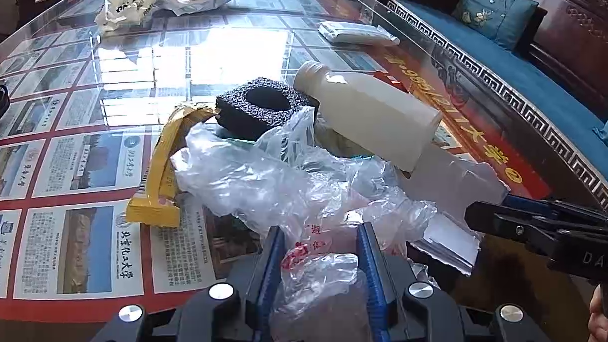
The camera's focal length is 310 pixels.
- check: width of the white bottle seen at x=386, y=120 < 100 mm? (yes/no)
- yes
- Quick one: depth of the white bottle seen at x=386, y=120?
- about 231 mm
